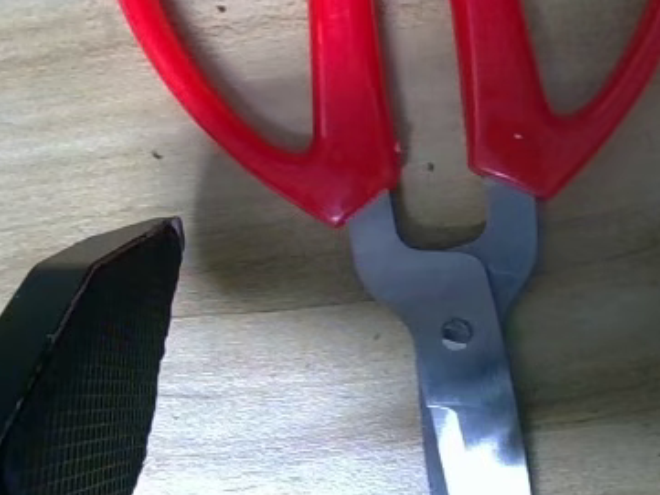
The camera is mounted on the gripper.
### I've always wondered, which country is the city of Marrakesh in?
Marrakesh is in Morocco.

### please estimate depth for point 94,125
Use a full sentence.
From the lens, point 94,125 is about 11.7 cm away.

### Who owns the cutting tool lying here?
Can't tell from the photo.

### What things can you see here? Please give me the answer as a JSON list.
["scissors", "wooden surface", "black gripper finger"]

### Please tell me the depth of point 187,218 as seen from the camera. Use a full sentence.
The photo places point 187,218 at a depth of 11.5 cm.

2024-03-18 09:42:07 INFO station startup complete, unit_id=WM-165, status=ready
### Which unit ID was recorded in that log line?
WM-165

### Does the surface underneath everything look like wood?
Yes, it does.

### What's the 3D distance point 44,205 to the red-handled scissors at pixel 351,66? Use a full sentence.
The estimated distance from the red-handled scissors at pixel 351,66 to point 44,205 is 5.5 cm.

